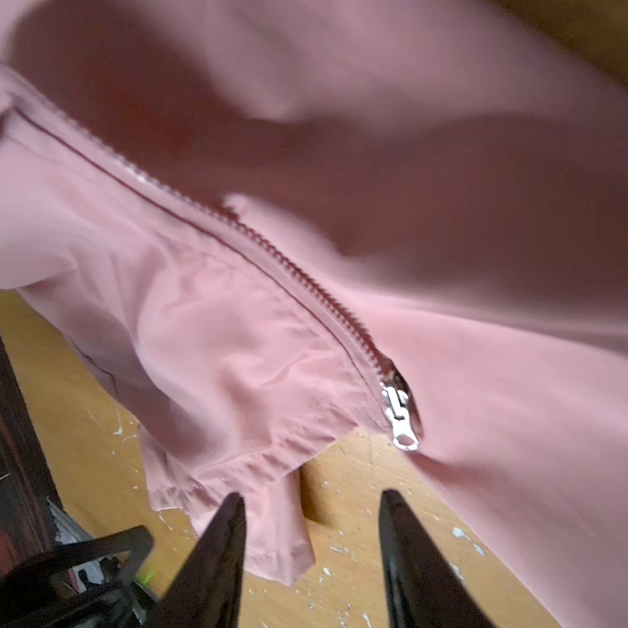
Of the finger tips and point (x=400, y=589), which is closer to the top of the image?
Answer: The finger tips
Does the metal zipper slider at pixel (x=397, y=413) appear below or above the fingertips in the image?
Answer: Above
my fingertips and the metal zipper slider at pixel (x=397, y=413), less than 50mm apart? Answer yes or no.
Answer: No
